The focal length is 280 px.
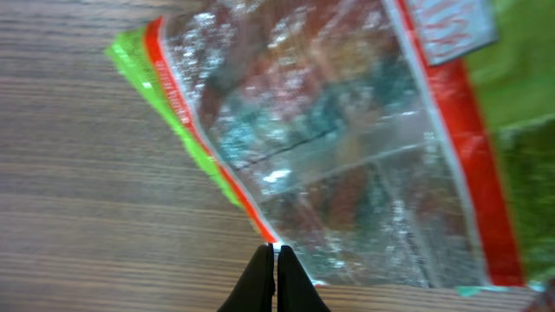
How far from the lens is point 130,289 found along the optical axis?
0.18m

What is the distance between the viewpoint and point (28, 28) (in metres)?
0.11

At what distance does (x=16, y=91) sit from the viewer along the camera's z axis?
0.407 ft

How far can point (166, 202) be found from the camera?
0.485ft

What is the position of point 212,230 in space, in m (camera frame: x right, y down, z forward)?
(-0.034, 0.041, 0.155)

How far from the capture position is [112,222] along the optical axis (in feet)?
0.52

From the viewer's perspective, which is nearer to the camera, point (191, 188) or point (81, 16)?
point (81, 16)

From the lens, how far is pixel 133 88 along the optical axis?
120mm

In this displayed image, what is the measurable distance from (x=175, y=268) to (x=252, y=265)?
0.384 ft

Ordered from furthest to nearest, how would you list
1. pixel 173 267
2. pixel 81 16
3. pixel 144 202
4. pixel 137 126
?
1. pixel 173 267
2. pixel 144 202
3. pixel 137 126
4. pixel 81 16

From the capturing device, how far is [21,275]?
0.610 feet

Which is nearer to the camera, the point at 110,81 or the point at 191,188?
the point at 110,81

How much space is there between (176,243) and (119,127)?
0.238 ft

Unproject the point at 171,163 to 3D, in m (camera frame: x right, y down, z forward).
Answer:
(-0.050, 0.004, 0.136)

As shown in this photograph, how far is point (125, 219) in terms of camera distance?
0.511ft

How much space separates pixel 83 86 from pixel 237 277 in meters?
0.13

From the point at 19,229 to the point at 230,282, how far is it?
0.423ft
